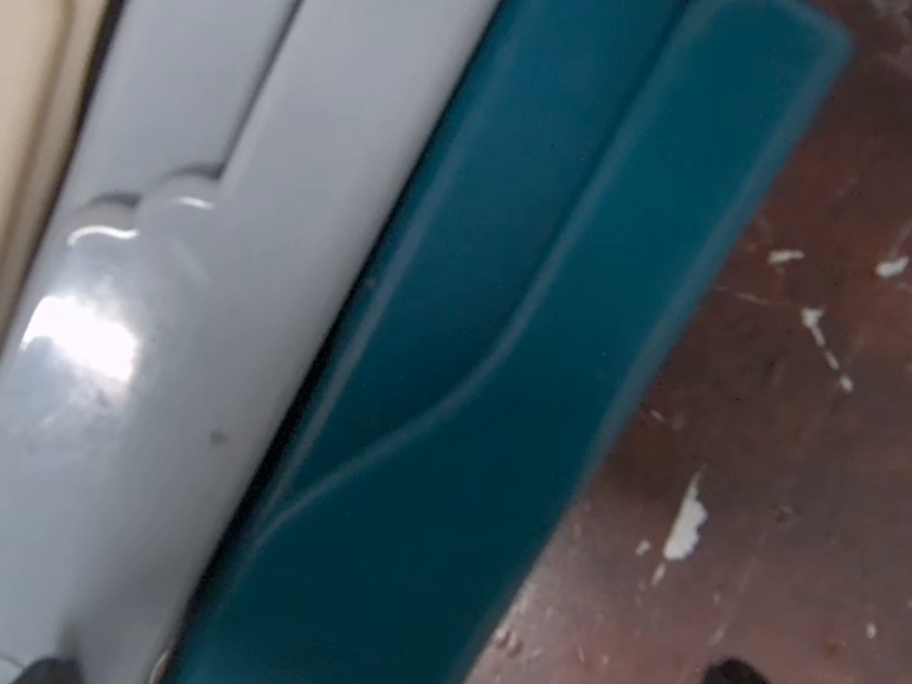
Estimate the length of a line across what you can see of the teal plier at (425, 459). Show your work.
Real span ≈ 3.0 cm
Edge pixels: (310, 398), (554, 527)
Span in pixels = √((554 - 310)² + (527 - 398)²) = 276 px
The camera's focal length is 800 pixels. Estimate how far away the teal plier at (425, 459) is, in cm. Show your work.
Distance = focal length × real span / span in pixels = 800 × 3.0 / 276 = 8.7 cm
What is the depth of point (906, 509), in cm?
11.6
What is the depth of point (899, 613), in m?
0.120
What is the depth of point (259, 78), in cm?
8.4
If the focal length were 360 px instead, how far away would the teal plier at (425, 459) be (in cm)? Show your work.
Distance = focal length × real span / span in pixels = 360 × 3.0 / 276 = 3.9 cm
